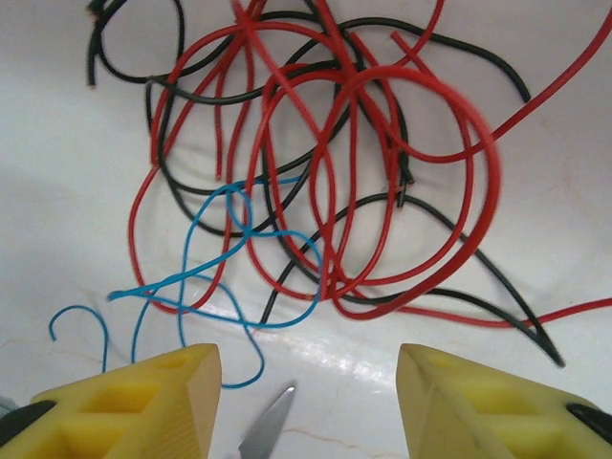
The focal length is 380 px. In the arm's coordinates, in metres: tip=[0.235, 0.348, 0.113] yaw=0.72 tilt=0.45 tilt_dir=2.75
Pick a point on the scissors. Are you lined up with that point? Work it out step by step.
Scissors: at (262, 437)
Going straight down, the gripper lands at: (344, 291)
Error right in the image ≈ -0.045 m
Error up in the image ≈ -0.087 m
Image right, in the arm's axes = (cos(yaw), sin(yaw)) = (cos(0.72), sin(0.72)) = (0.752, 0.659)
Image up, in the arm's axes = (-sin(yaw), cos(yaw)) = (-0.659, 0.752)
Move = error right · image right + error up · image up = -0.045 · (0.752, 0.659) + (-0.087) · (-0.659, 0.752) = (0.023, -0.095) m
Target = tip + move = (0.235, 0.348) + (0.023, -0.095) = (0.258, 0.253) m
Distance to move = √(0.023² + (-0.095)²) = 0.098 m
Lined up (within 0.02 m)? 0.098 ≥ 0.02, so no
